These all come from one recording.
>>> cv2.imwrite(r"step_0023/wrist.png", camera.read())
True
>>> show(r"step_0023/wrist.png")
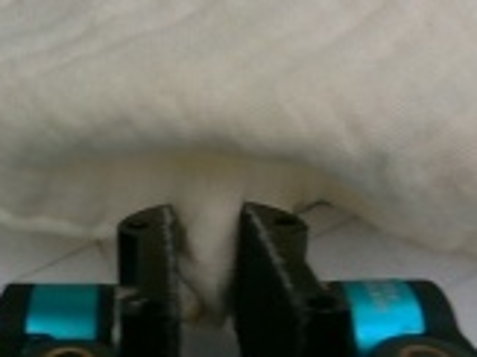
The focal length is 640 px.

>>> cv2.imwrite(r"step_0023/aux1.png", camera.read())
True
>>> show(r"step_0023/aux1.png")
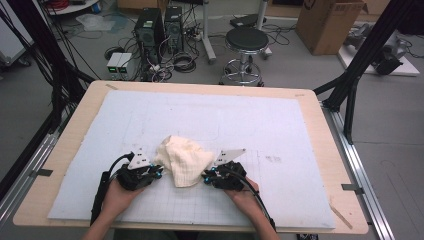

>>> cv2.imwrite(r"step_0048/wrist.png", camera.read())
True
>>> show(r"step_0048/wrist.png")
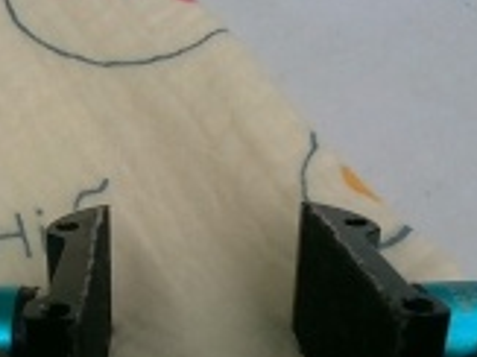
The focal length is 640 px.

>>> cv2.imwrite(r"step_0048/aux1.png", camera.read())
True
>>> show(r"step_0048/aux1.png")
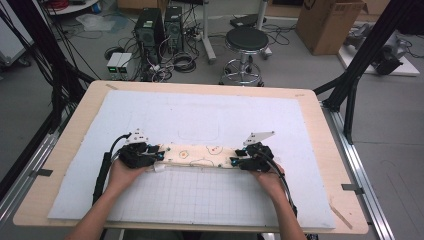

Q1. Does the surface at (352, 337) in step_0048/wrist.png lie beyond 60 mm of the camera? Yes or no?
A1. Yes.

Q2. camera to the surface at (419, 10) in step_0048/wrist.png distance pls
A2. Around 161 mm.

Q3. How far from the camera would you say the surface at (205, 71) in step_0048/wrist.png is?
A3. Around 118 mm.

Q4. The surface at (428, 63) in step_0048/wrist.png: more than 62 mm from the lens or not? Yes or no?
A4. Yes.

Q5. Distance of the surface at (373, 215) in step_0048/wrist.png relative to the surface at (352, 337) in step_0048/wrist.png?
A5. Around 31 mm.

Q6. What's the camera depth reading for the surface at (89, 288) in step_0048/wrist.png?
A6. Around 73 mm.

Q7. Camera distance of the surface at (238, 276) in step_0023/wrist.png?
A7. Around 97 mm.

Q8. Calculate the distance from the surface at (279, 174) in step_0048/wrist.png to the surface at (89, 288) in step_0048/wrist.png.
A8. Around 43 mm.

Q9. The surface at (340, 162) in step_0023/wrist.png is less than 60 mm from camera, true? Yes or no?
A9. No.

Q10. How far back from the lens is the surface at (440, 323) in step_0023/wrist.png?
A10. Around 79 mm.

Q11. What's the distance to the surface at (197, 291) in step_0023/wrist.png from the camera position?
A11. Around 97 mm.

